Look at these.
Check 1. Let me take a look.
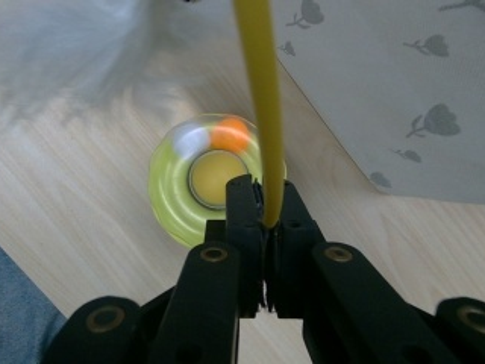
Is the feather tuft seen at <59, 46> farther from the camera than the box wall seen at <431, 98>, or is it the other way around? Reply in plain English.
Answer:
When the feather tuft seen at <59, 46> and the box wall seen at <431, 98> are compared by camera distance, the farther is the feather tuft.
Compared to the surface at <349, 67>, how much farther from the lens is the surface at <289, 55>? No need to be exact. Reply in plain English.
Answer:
With the surface at <349, 67> set to zero depth, the surface at <289, 55> sits at 51 millimetres.
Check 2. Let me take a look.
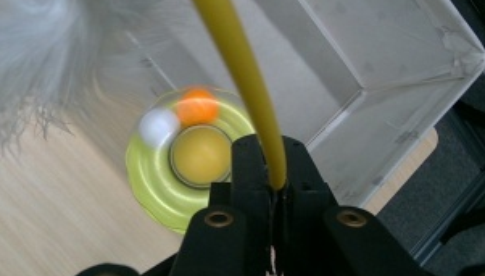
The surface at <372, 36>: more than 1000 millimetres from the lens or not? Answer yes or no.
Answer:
no
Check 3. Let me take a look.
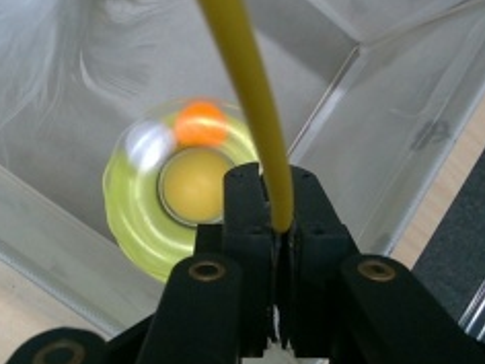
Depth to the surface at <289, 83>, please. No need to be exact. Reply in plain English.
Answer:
The surface at <289, 83> has a depth from the camera of 390 millimetres.
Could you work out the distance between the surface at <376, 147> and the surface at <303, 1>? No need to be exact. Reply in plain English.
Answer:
The actual distance between the surface at <376, 147> and the surface at <303, 1> is close to 184 millimetres.
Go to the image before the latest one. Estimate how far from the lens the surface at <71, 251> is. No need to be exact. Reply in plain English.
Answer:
Along the camera's viewing axis, the surface at <71, 251> is 419 millimetres out.
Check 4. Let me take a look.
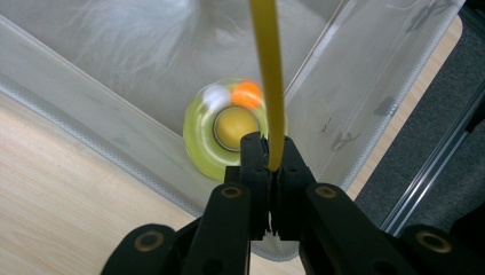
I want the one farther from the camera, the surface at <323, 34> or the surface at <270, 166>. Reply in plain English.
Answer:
Of the surface at <323, 34> and the surface at <270, 166>, the more remote from the camera is the surface at <323, 34>.
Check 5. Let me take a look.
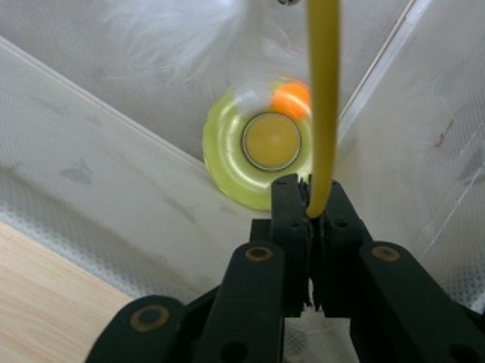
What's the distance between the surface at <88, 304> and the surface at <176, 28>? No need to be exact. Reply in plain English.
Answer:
Between the surface at <88, 304> and the surface at <176, 28>, the distance is 239 millimetres.
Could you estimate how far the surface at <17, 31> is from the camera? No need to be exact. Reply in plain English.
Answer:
From the viewpoint of this photo, the surface at <17, 31> is 259 millimetres away.
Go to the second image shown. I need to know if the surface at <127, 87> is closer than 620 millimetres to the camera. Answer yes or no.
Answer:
yes
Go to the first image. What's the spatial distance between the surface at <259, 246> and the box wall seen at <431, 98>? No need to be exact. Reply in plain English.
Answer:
The distance from the surface at <259, 246> to the box wall seen at <431, 98> is 140 millimetres.
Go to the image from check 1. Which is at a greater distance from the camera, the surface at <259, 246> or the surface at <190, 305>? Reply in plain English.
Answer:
Of the two, the surface at <259, 246> and the surface at <190, 305>, the farther is the surface at <259, 246>.
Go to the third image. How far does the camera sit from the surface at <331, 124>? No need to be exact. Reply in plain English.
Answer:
Looking through the camera, the surface at <331, 124> is about 373 millimetres away.
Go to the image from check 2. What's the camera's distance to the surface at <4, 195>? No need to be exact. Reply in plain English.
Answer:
The surface at <4, 195> appears at a camera distance of 402 millimetres.
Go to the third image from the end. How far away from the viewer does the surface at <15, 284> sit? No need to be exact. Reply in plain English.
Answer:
In camera coordinates, the surface at <15, 284> has a depth of 347 millimetres.
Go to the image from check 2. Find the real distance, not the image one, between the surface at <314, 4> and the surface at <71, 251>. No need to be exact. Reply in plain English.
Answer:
Measured in 3D, the distance from the surface at <314, 4> to the surface at <71, 251> is 465 millimetres.
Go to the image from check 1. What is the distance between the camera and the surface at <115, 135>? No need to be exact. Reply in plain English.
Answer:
The distance between the lens and the surface at <115, 135> is 260 millimetres.
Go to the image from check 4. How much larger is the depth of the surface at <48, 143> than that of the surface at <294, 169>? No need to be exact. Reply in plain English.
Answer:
Depth-wise, the surface at <48, 143> exceeds the surface at <294, 169> by 208 millimetres.
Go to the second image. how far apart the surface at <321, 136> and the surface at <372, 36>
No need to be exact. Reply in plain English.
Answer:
distance from the surface at <321, 136> to the surface at <372, 36> is roughly 151 millimetres
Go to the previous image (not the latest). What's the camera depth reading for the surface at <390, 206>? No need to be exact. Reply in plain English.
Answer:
The estimated depth of the surface at <390, 206> from the camera is 1047 millimetres.
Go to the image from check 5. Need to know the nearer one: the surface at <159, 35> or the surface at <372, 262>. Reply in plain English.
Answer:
Looking at the surface at <159, 35> and the surface at <372, 262>, what sits nearer the lens is the surface at <372, 262>.
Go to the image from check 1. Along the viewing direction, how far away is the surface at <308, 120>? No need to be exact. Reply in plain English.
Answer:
The surface at <308, 120> lies at roughly 287 millimetres from the camera.
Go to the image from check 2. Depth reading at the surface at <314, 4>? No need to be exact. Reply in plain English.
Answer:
The camera sees the surface at <314, 4> at a depth of 510 millimetres.
